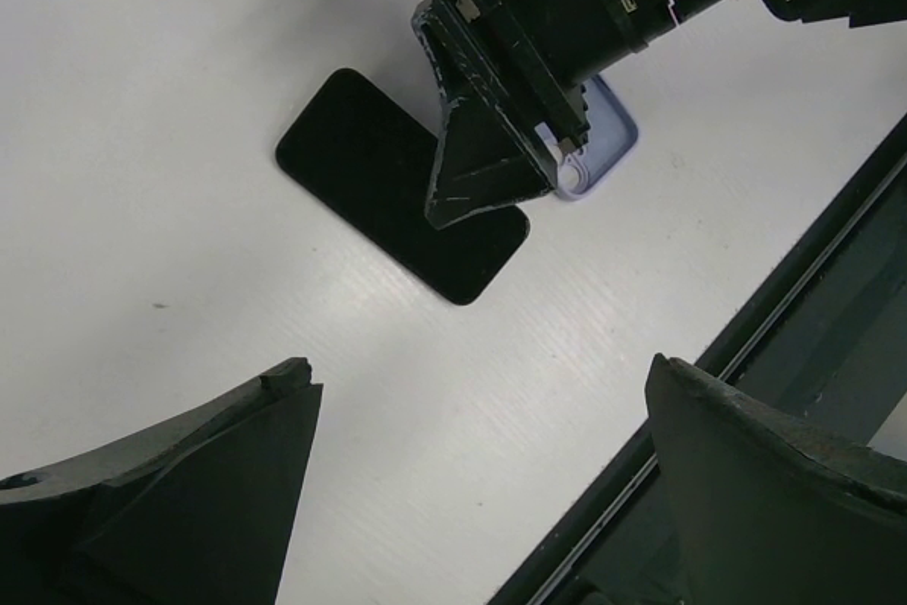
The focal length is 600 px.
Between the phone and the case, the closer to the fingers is the phone.
